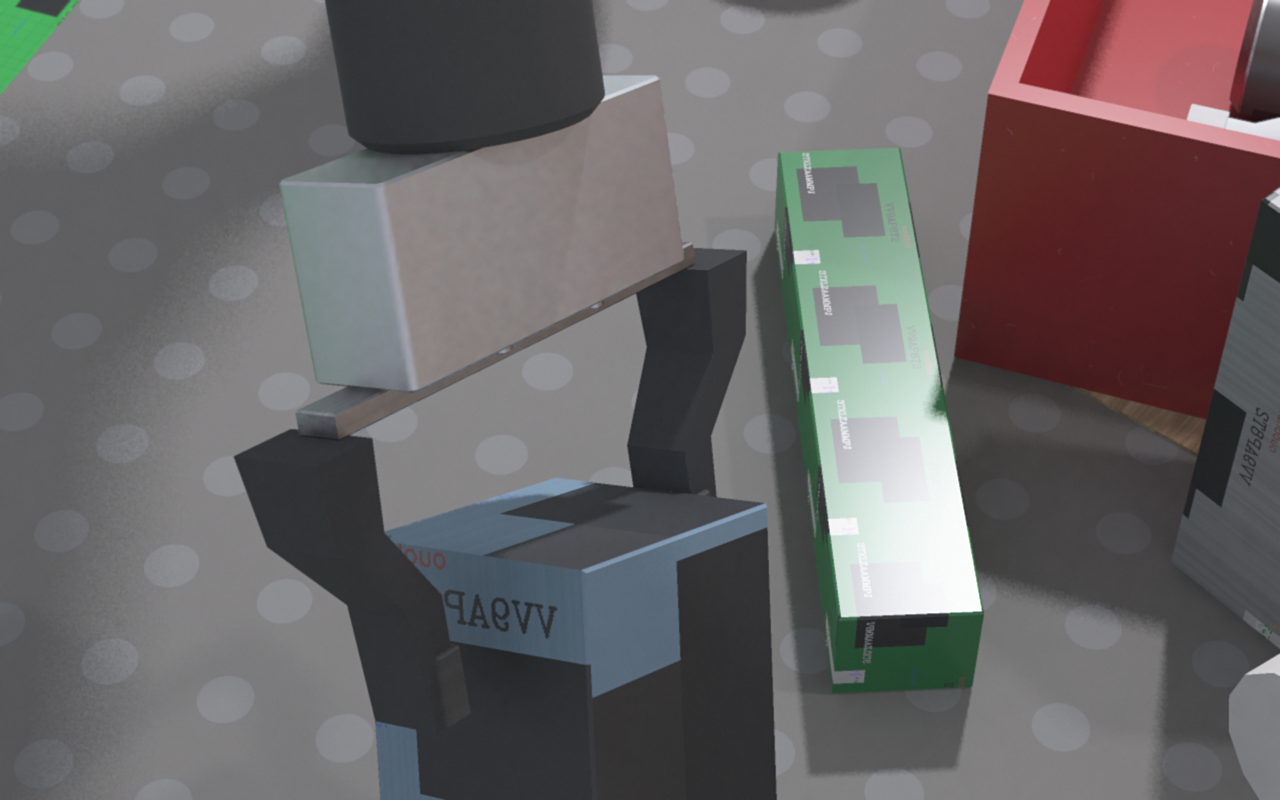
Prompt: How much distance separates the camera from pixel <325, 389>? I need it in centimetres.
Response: 84.5

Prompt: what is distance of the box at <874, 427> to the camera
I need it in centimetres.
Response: 78.0

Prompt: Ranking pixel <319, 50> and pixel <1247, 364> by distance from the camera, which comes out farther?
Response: pixel <319, 50>

